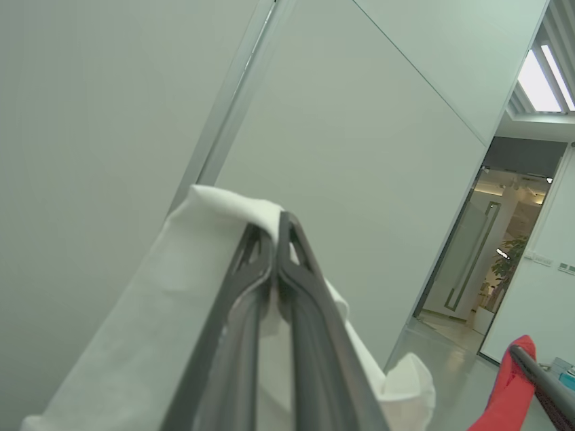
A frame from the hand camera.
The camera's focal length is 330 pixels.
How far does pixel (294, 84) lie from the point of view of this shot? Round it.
About 0.58 m.
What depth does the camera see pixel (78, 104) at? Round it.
About 0.41 m.
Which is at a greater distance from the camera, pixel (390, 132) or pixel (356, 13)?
Pixel (390, 132).
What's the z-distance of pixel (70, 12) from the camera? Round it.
About 0.38 m.
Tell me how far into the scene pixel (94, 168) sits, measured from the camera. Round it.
About 0.44 m.
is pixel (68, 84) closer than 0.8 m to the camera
Yes.
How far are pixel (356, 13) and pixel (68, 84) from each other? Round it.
About 0.51 m.
